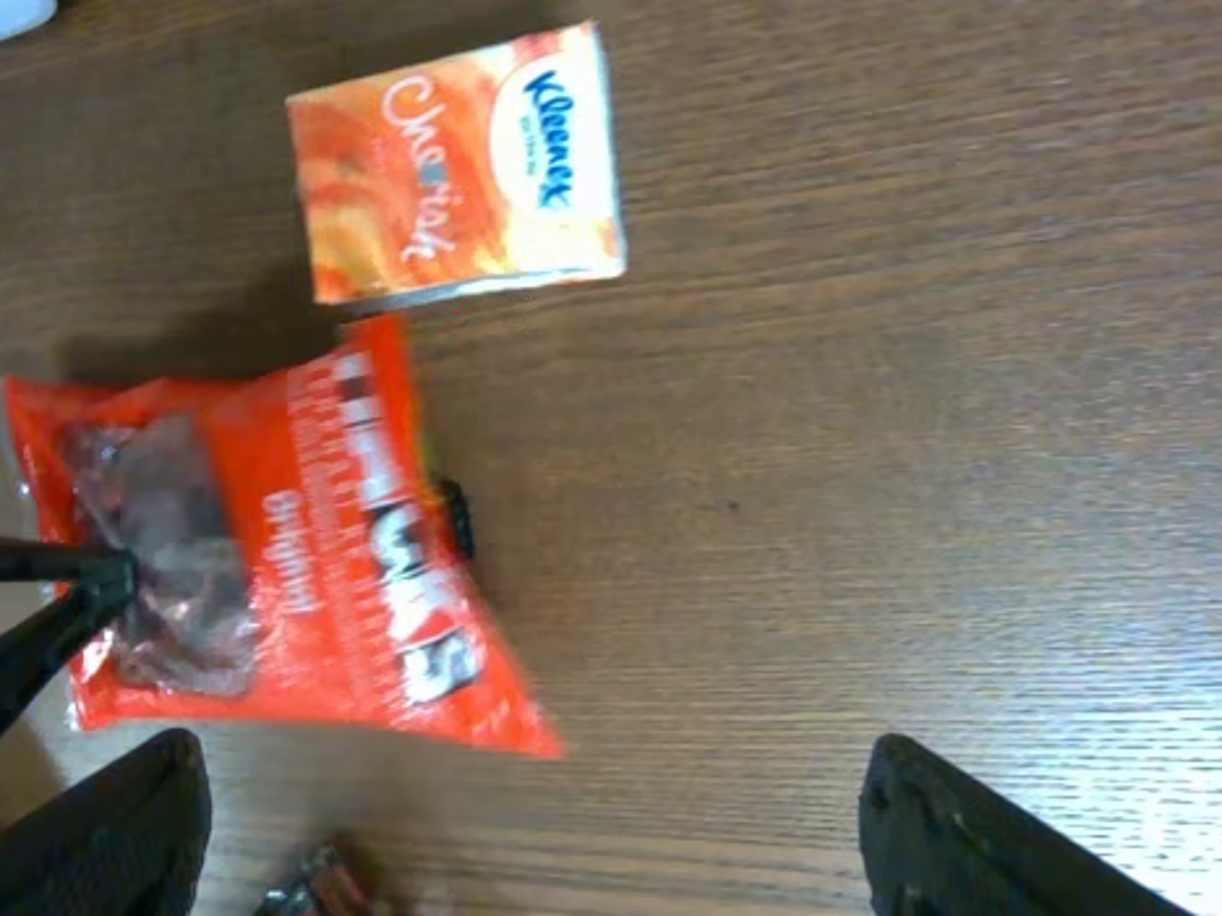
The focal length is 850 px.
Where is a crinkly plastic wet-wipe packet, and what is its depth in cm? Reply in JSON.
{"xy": [453, 147], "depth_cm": 19.2}
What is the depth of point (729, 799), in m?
0.234
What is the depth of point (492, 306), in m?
0.227
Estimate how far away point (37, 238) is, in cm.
25.7
